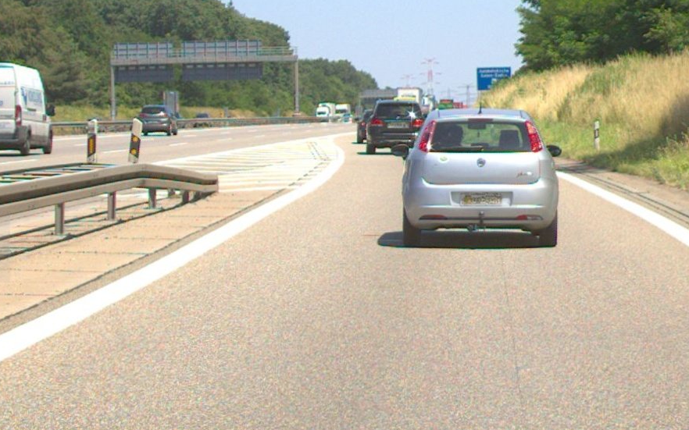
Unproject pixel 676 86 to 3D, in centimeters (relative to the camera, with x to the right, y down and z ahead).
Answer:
(980, -378, 7858)

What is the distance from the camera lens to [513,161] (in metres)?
27.0

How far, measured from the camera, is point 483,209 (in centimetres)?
2687

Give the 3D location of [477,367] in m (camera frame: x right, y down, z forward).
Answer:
(0.76, 0.87, 15.31)

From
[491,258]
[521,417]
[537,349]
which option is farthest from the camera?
[491,258]

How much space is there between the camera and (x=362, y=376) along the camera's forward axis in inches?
585

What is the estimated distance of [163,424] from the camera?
1257 centimetres

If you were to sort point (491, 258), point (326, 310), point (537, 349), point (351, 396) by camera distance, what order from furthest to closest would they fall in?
point (491, 258), point (326, 310), point (537, 349), point (351, 396)

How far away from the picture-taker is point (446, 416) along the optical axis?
13.1 m

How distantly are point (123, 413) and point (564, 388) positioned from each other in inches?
101

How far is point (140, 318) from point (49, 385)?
4.42 metres

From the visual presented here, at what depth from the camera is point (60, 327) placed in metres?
17.9

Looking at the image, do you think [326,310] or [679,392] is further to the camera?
[326,310]

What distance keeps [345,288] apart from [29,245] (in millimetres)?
6694

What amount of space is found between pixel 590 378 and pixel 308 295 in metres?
6.23

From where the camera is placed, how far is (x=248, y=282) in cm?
2253

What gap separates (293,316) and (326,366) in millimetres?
3537

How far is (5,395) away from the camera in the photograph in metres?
13.9

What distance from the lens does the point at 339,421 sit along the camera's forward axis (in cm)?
1267

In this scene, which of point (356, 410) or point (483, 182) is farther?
point (483, 182)

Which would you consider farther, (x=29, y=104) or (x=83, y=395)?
(x=29, y=104)

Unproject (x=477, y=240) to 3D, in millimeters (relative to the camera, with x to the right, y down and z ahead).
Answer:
(1447, 283, 29133)

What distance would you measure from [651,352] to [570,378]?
1.67m
